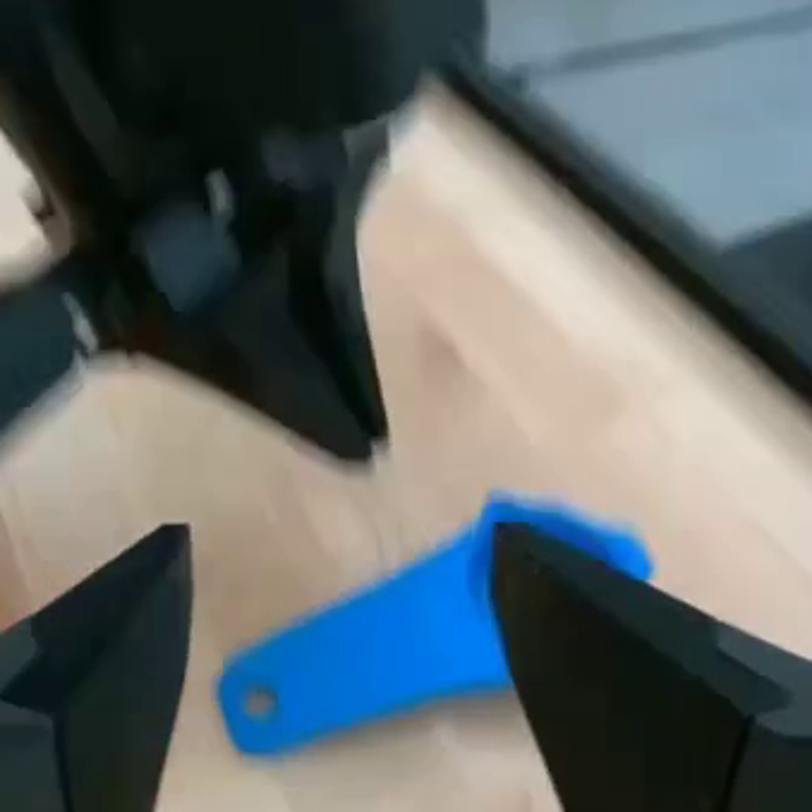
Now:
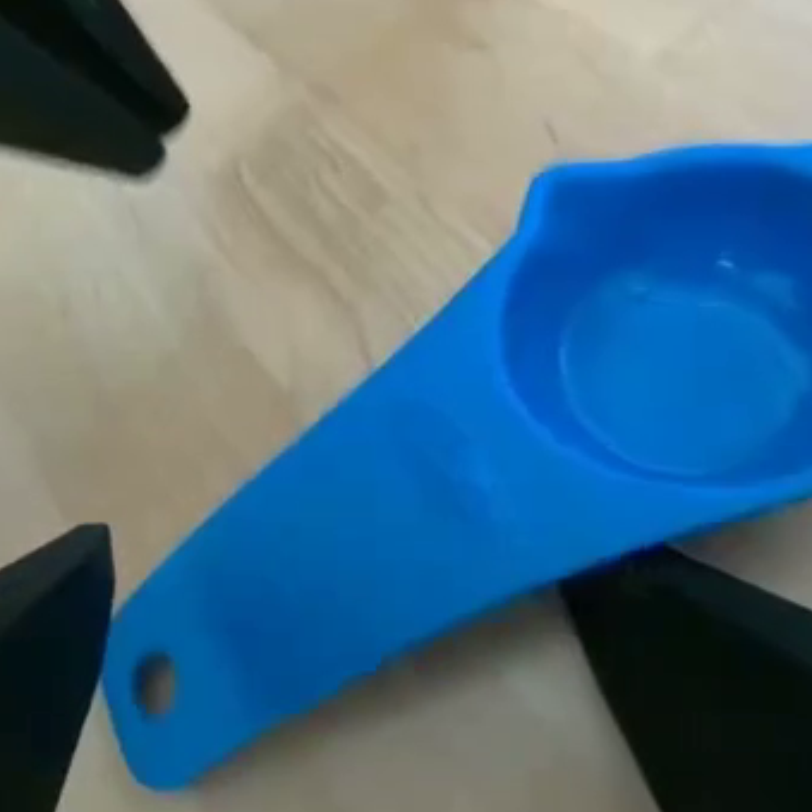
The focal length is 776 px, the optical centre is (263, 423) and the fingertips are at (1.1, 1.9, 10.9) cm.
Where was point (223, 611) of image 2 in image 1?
[308, 670]
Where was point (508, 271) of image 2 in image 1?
[469, 551]
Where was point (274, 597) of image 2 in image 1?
[339, 669]
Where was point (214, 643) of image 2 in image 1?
[298, 686]
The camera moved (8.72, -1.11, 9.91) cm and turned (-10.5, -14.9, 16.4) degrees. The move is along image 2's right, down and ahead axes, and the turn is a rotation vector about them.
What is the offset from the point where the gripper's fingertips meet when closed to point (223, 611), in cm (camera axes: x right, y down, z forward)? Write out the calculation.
Same point in image 1: (308, 670)
Lens distortion: small
Without the rotation = (308, 670) rotated by (10.5, 14.9, -16.4) degrees = (561, 479)
Shift in x = 561 − 223 = 338 px
Pixels from centre = 561 − 263 = 298 px
Depth = (focal length × move right − pixels from centre × move ahead) / shift = (776 × 8.72 − 298 × 9.91) / 338 = (6766.72 − 2953.18) / 338 = 3813.54 / 338 = 11.3 cm
Right of the camera = (x − centre x) × depth / focal length = (223 − 263) × 11.3 / 776 = -0.6 cm
Down from the camera = (y − centre y) × depth / focal length = (611 − 423) × 11.3 / 776 = 2.7 cm
Offset = (right, down, depth) − fingertips = (-0.6, 2.7, 11.3) − (1.1, 1.9, 10.9) = (-1.7, 0.8, 0.4) cm
If I closed now, would that point be between the fingertips? yes
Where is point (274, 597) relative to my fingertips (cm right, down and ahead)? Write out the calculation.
Same point in image 1: (339, 669)
Lens distortion: small
Without the rotation = (339, 669) rotated by (10.5, 14.9, -16.4) degrees = (594, 471)
Shift in x = 594 − 274 = 320 px
Pixels from centre = 594 − 263 = 331 px
Depth = (focal length × move right − pixels from centre × move ahead) / shift = (776 × 8.72 − 331 × 9.91) / 320 = (6766.72 − 3280.21) / 320 = 3486.51 / 320 = 10.9 cm
Right of the camera = (x − centre x) × depth / focal length = (274 − 263) × 10.9 / 776 = 0.2 cm
Down from the camera = (y − centre y) × depth / focal length = (597 − 423) × 10.9 / 776 = 2.4 cm
Offset = (right, down, depth) − fingertips = (0.2, 2.4, 10.9) − (1.1, 1.9, 10.9) = (-0.9, 0.5, 0.0) cm
If I closed now, would that point be between the fingertips? yes
